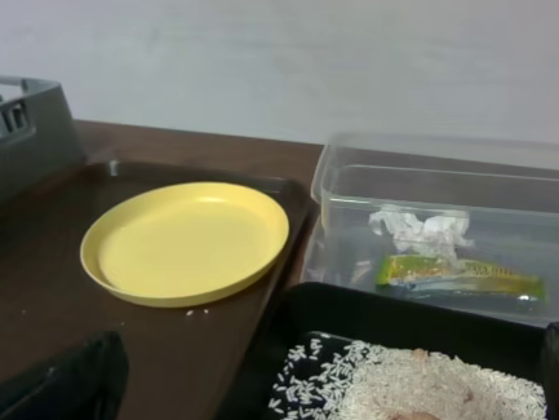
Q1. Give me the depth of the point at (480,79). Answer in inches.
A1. About 19.7 in

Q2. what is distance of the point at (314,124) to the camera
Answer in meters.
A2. About 0.604 m

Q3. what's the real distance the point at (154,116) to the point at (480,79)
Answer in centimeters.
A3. About 48.5 cm

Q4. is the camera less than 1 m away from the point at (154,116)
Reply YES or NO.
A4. YES

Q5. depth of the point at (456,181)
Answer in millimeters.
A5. About 377 mm

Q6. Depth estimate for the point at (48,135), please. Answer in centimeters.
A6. About 55.7 cm

